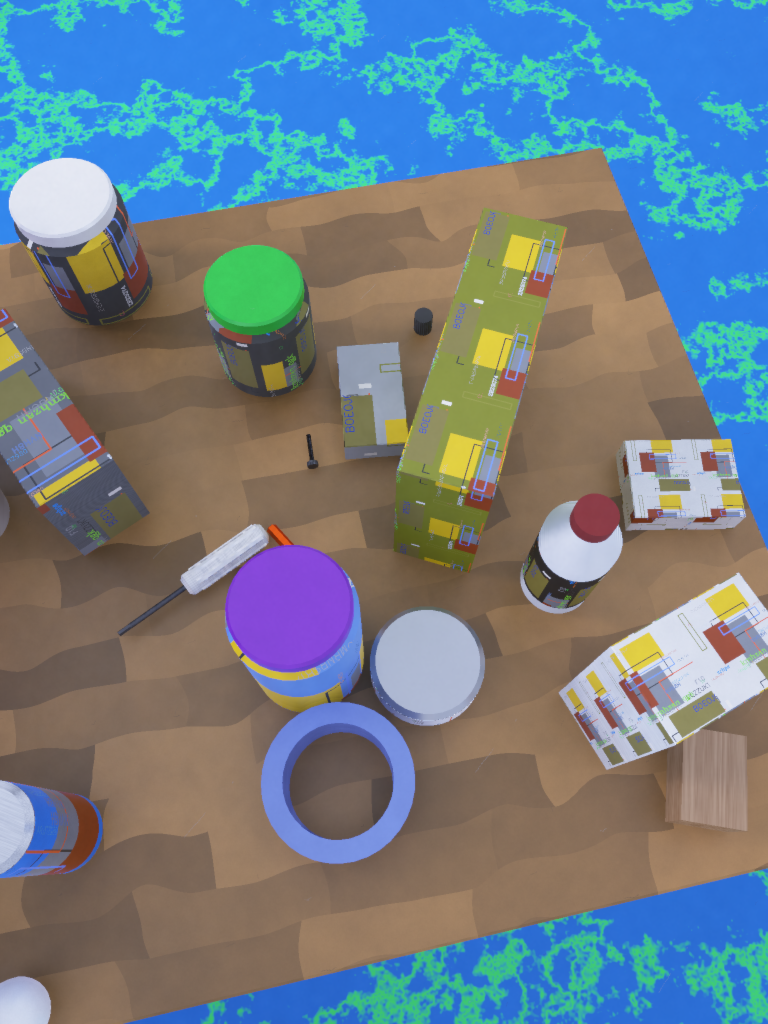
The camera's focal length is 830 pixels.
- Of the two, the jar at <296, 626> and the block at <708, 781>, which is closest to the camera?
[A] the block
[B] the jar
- [B]
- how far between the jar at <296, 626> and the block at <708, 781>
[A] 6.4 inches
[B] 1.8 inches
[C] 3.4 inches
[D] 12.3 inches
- [D]
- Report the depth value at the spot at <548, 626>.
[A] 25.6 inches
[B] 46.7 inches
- [A]
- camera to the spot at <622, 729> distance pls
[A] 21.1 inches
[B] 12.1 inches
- [A]
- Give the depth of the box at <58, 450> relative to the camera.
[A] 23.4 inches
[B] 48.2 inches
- [A]
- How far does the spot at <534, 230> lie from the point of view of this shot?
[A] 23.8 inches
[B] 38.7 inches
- [A]
